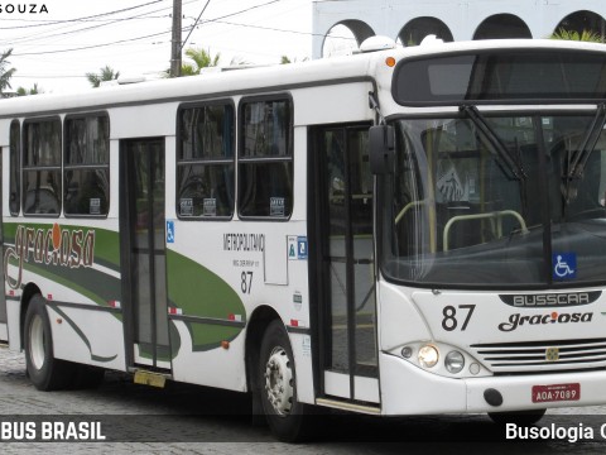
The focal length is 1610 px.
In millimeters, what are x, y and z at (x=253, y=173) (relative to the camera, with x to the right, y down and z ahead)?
(-388, -417, 12551)

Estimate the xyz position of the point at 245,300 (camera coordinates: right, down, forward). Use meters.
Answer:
(-0.45, 0.56, 12.56)

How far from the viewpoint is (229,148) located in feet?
42.3

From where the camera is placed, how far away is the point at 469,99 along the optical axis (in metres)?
10.7

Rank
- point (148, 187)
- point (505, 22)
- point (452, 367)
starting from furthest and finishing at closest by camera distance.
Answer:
point (505, 22) → point (148, 187) → point (452, 367)

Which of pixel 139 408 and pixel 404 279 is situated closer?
pixel 404 279

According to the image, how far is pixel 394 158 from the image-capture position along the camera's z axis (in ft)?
34.7

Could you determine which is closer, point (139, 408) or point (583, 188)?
point (583, 188)

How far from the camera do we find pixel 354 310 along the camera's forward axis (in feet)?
36.8

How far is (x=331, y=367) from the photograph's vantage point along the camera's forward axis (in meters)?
11.5

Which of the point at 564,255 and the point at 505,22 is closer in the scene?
the point at 564,255

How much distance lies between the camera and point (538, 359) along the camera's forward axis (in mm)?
10548

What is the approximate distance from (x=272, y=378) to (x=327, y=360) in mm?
812

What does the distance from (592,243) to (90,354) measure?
613 cm

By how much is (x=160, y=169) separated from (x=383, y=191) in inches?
152

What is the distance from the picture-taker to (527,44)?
432 inches

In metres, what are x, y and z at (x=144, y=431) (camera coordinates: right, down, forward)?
(-1.27, 1.63, 12.93)

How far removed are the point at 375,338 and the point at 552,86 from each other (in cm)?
209

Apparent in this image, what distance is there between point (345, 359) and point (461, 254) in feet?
4.29

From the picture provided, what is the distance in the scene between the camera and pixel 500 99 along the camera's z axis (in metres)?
10.8

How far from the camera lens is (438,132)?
418 inches

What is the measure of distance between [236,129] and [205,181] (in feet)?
2.22

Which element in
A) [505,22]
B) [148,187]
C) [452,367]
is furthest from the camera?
[505,22]
